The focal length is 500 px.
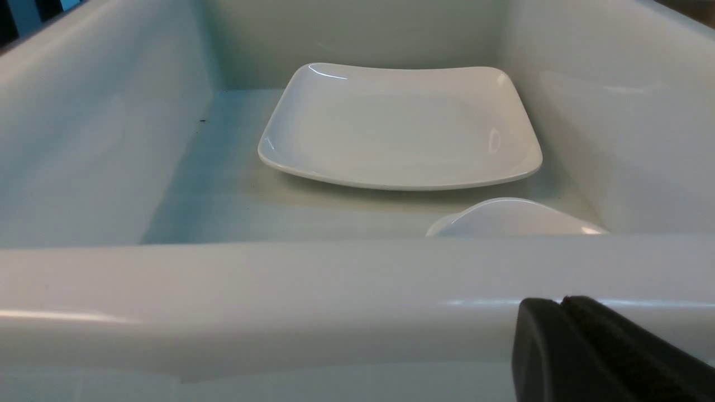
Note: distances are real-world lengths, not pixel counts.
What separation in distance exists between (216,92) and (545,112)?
1.131 ft

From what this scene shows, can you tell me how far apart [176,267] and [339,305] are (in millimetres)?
46

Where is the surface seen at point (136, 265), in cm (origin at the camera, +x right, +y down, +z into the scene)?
(-6.1, 1.6, 13.8)

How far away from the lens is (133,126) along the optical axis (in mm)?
369

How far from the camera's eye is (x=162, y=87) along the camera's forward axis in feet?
1.380

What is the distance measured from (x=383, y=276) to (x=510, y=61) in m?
0.475

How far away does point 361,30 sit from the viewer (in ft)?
1.807

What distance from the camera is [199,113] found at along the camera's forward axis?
1.657 ft

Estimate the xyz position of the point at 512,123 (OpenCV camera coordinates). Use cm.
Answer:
(14.8, -8.2, 48.9)

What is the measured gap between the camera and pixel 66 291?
0.131m

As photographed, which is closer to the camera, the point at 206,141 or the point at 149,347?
the point at 149,347

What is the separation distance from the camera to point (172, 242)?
1.175ft

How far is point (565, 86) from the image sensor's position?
1.402 ft

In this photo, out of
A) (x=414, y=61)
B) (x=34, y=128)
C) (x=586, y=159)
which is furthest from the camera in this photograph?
(x=414, y=61)

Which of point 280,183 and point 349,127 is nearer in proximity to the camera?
point 280,183

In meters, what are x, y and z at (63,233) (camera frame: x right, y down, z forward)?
(-0.165, 0.015, 0.283)

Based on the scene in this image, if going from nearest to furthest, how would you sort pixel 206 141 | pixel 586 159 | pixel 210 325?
pixel 210 325
pixel 586 159
pixel 206 141

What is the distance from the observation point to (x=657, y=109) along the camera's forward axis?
31.2cm

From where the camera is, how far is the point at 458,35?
1.835 feet

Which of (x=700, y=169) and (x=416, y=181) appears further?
(x=416, y=181)

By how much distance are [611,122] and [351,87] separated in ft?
0.940

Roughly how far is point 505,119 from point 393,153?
0.129m

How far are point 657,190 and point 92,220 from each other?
0.349m
